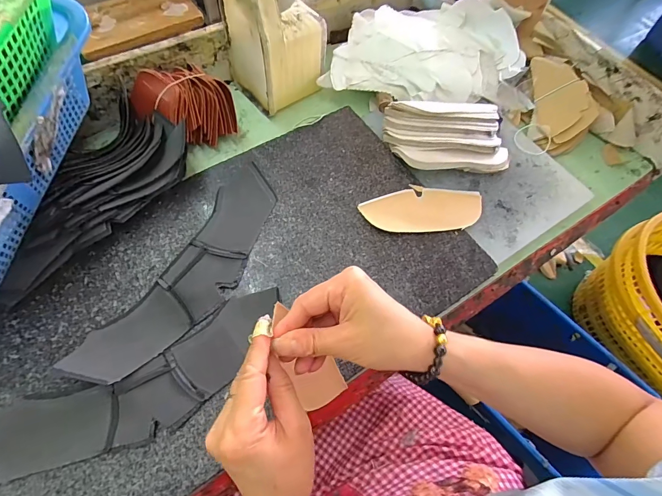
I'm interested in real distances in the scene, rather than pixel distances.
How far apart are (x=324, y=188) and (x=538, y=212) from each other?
293 mm

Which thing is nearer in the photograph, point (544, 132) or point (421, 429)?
point (421, 429)

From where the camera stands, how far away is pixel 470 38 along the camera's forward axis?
629 millimetres

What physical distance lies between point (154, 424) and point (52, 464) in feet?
0.31

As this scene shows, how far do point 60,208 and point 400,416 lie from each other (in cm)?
49.4

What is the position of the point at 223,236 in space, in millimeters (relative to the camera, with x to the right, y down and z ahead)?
(-134, -14, 446)

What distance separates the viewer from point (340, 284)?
26.1 cm

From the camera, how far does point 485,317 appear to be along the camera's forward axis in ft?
2.91

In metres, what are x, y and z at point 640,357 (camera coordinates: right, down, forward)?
(0.854, 0.304, 0.991)

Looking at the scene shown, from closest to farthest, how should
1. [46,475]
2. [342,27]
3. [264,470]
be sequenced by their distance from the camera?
1. [264,470]
2. [46,475]
3. [342,27]

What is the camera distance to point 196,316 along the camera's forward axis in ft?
1.32

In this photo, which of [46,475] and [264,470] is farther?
[46,475]

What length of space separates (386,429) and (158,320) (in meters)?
0.31

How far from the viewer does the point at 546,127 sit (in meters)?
0.56

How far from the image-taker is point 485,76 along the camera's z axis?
1.946 ft

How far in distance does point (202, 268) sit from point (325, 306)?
0.22 m

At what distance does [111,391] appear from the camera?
36.1 cm

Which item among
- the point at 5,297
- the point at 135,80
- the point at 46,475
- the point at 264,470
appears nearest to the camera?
the point at 264,470

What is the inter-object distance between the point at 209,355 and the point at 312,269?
5.87 inches

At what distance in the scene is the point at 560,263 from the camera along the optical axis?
130.9 cm

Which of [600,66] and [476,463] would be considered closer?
[476,463]

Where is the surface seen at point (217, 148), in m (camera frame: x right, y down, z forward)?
(-0.175, -0.153, 0.554)

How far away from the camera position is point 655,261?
41.82 inches
